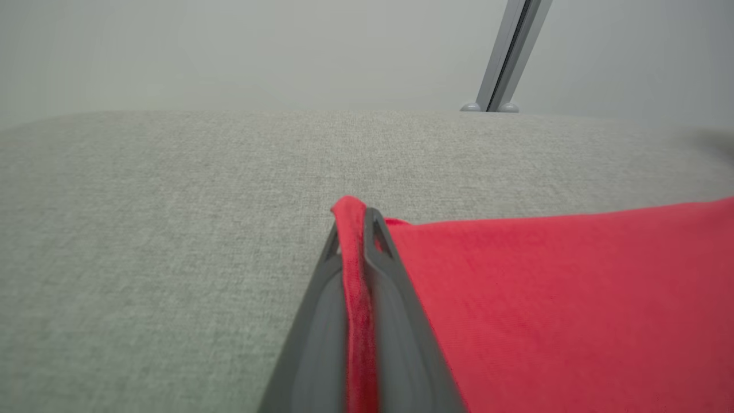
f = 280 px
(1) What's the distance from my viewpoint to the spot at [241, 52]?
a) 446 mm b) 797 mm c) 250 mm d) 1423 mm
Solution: a
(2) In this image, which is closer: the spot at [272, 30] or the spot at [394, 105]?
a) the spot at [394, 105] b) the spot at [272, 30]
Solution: b
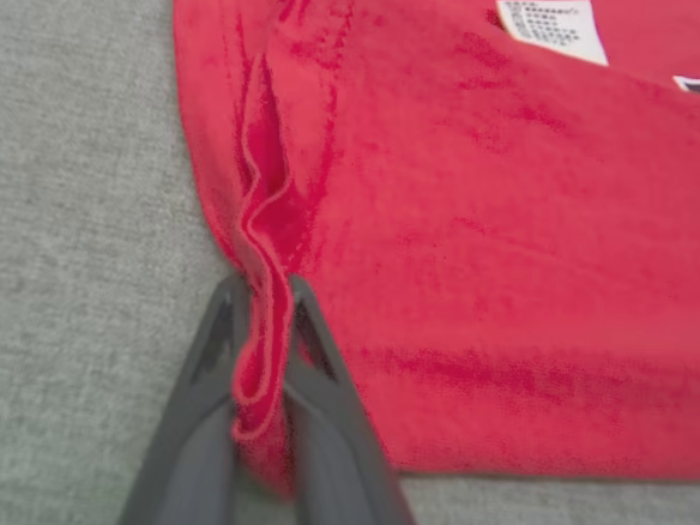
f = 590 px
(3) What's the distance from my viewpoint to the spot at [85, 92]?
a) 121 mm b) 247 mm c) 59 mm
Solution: a
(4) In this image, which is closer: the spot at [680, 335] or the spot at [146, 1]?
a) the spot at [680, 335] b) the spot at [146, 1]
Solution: a
